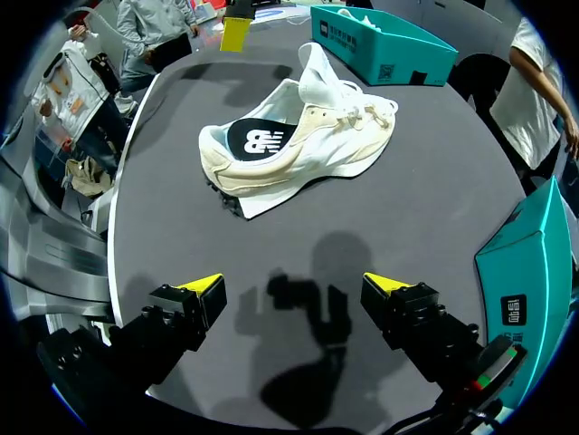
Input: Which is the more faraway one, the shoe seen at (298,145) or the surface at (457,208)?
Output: The surface at (457,208)
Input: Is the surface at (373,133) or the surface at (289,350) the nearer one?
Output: The surface at (289,350)
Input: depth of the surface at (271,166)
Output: Approx. 18.1cm
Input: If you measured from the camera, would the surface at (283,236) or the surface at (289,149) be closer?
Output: The surface at (289,149)
